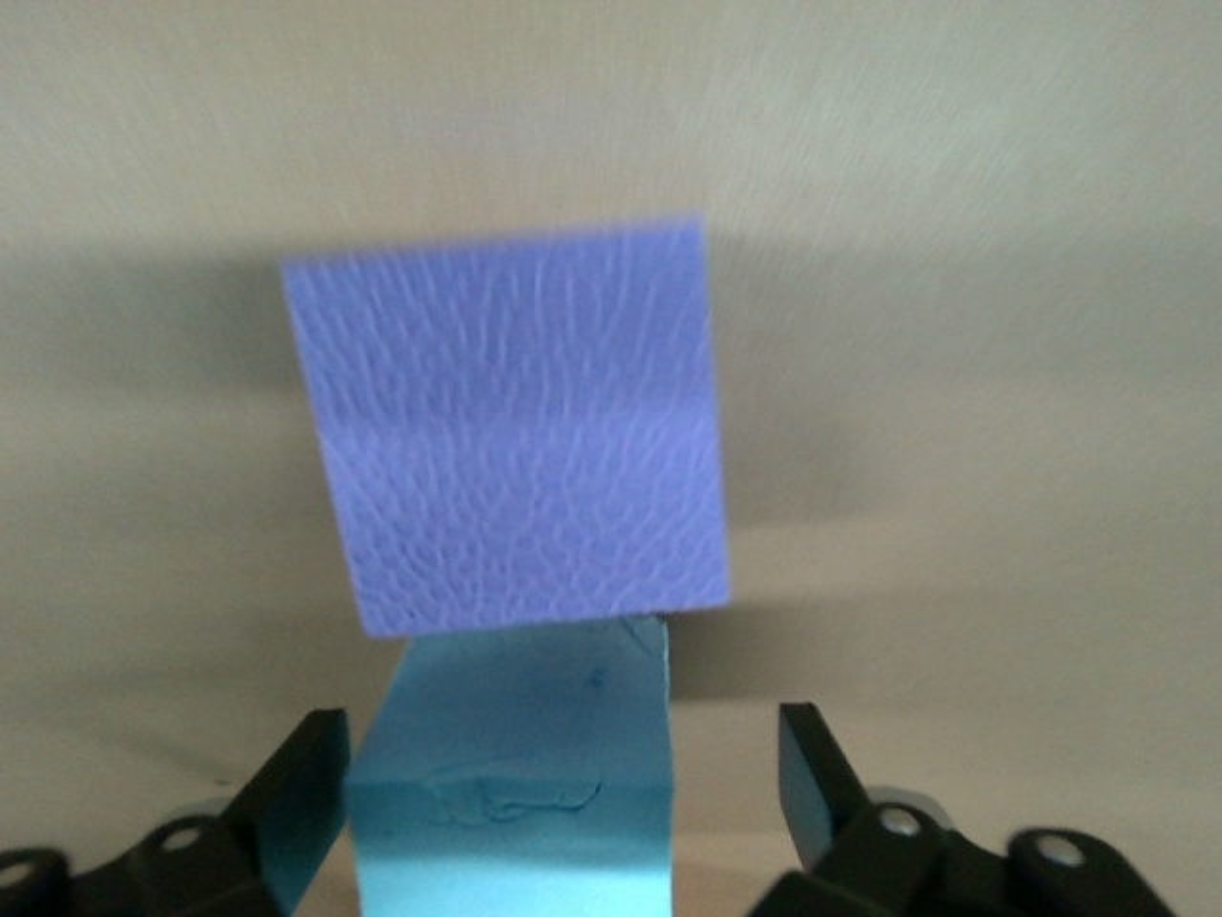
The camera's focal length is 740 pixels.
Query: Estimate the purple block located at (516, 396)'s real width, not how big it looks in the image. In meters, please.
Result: The purple block located at (516, 396): about 0.059 m.
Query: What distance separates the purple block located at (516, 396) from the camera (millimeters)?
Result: 108 mm, roughly.
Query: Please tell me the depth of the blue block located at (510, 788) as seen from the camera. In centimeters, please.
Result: Estimated at 12.1 cm.
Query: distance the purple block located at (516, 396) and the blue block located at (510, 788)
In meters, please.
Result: The distance is about 0.064 m.
